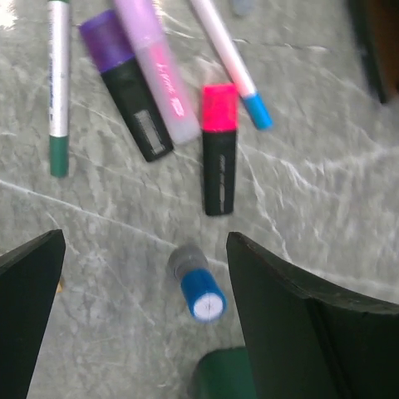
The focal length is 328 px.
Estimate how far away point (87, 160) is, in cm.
25.3
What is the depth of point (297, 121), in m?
0.267
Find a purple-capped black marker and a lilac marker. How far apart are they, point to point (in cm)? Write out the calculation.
Purple-capped black marker: at (128, 87), depth ≈ 22.4 cm
Lilac marker: at (157, 70), depth ≈ 22.2 cm
Gap in the image plane ≈ 2.3 cm
Depth gap = 22.4 − 22.2 = 0.2 cm
Distance = √(gap in the image plane² + depth gap²) = √(2.3² + 0.2²) = 2.3 cm
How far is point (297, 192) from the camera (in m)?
0.289
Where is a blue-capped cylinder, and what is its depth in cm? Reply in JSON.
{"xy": [198, 285], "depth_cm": 24.0}
